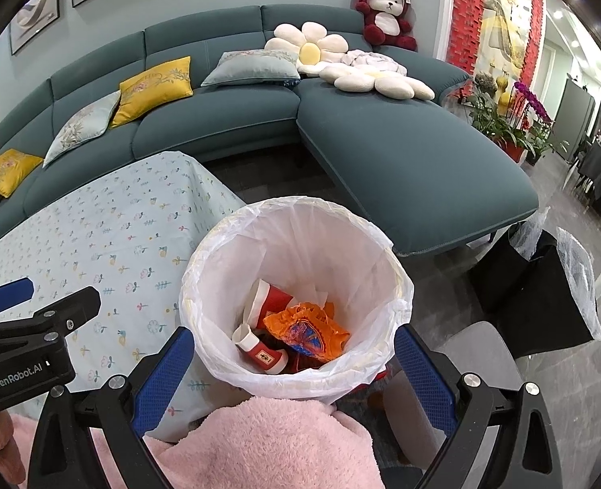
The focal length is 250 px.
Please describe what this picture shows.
The picture shows a lined bin containing discarded cups and a crumpled wrapper, held between the two jaws of a gripper in a living room with a large sectional sofa, cushions and a patterned table covering.
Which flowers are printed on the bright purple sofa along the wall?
The sofa along the wall is not purple with printed flowers; it is a plain dark teal.
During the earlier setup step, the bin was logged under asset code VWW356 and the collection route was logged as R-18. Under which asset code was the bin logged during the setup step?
The bin was logged under asset code VWW356.
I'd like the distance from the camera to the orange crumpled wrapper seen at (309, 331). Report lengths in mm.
Maybe 369 millimetres.
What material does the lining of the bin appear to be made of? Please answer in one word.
Plastic
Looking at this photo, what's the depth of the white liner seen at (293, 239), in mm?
Somewhere near 387 millimetres.
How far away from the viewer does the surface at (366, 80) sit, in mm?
The depth is 804 millimetres.
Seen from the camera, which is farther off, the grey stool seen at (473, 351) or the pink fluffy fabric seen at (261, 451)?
I'd go with the grey stool.
